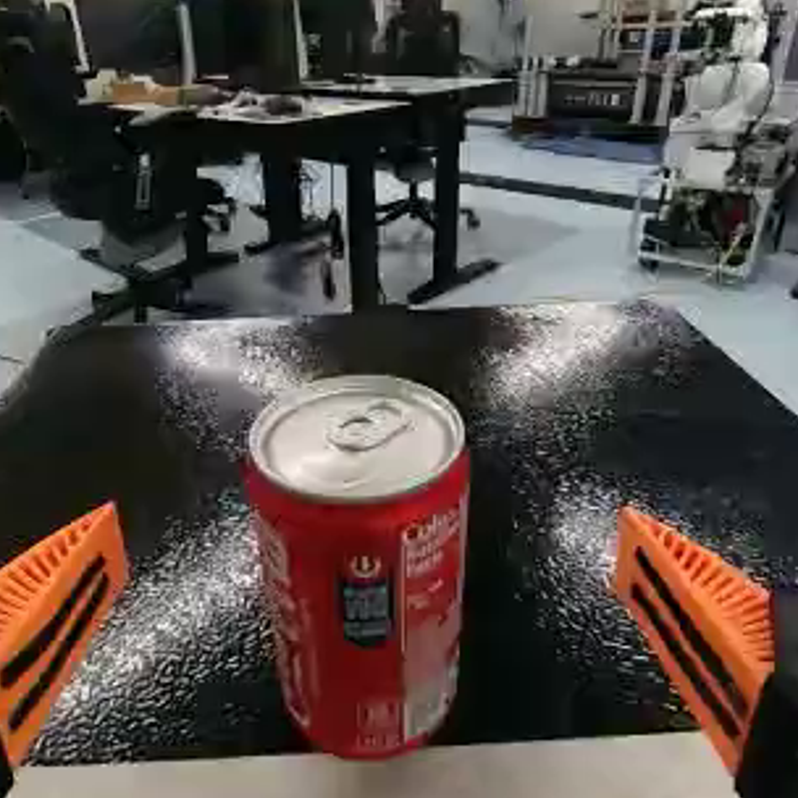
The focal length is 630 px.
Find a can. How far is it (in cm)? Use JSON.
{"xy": [358, 471], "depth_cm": 14.8}
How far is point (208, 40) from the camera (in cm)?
239.0
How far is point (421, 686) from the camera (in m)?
0.174
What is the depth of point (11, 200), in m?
4.431
